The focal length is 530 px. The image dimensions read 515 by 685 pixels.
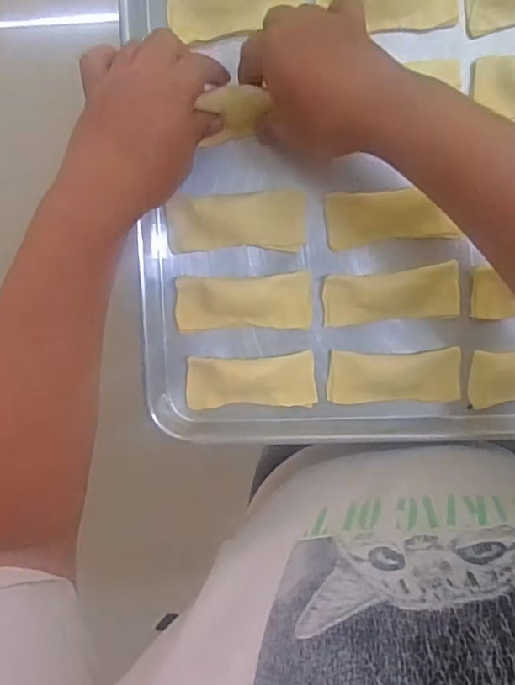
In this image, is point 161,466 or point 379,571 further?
point 161,466

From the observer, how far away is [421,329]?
1.450 ft

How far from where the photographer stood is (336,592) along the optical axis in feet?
0.941

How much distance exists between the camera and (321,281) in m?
0.438

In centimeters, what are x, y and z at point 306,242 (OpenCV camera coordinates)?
(4.1, -8.3, 43.3)

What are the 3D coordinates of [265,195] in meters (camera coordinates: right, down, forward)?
(0.007, -0.118, 0.418)

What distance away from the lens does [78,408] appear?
377 millimetres

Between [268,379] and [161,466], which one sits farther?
[161,466]

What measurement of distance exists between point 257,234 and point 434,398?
20.1cm

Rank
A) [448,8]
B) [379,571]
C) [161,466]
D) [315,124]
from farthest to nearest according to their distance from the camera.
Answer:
[161,466] → [448,8] → [315,124] → [379,571]

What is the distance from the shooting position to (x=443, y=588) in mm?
280

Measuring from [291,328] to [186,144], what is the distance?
16.8cm

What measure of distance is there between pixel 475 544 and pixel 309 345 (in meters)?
0.202

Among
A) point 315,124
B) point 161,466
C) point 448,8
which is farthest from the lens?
point 161,466

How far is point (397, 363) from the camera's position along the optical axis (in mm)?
436

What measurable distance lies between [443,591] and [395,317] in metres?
0.222

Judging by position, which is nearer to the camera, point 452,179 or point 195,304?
point 452,179

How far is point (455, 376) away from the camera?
0.437 m

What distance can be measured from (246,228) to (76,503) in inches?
9.51

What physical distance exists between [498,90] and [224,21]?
0.722 ft

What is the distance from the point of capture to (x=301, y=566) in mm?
313

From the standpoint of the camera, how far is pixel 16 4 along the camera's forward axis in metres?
1.993

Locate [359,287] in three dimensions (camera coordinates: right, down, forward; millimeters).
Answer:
(85, -45, 431)
